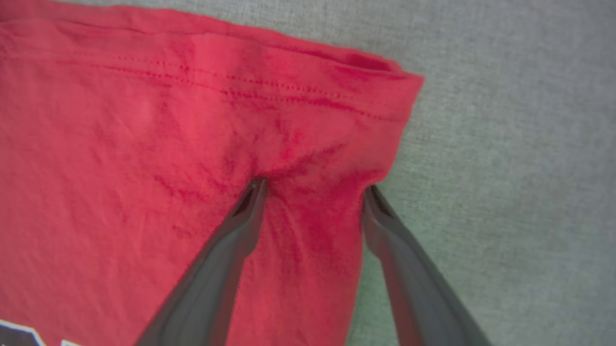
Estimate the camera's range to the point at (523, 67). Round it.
10 cm.
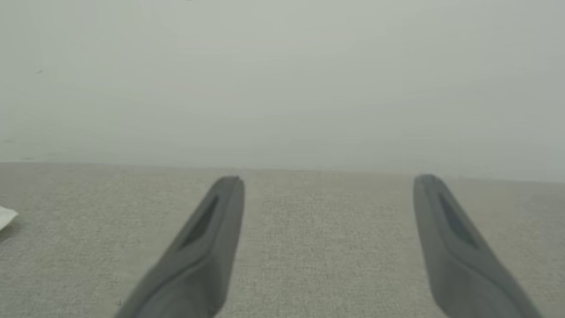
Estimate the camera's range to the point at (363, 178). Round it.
49 cm.
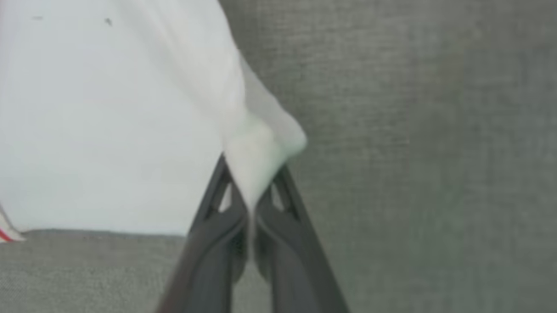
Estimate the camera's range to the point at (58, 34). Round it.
14 cm.
